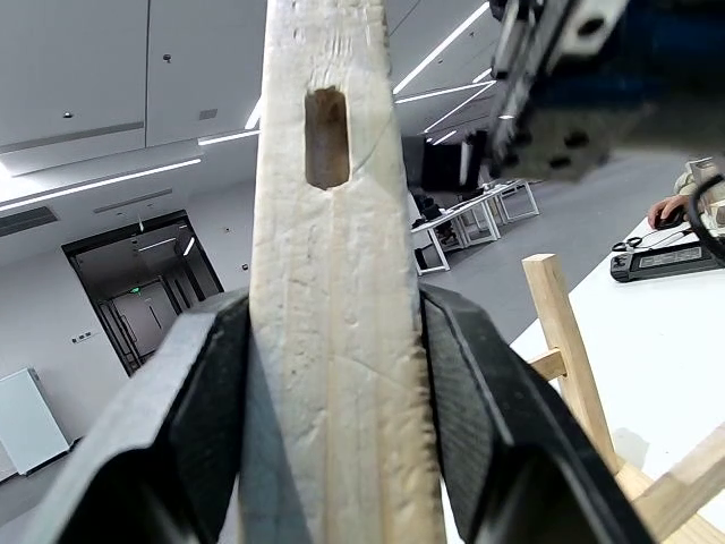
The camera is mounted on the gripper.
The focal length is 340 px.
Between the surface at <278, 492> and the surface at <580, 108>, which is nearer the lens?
surface at <278, 492>
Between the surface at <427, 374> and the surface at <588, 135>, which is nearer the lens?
surface at <427, 374>
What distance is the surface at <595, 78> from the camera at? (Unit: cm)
8.9
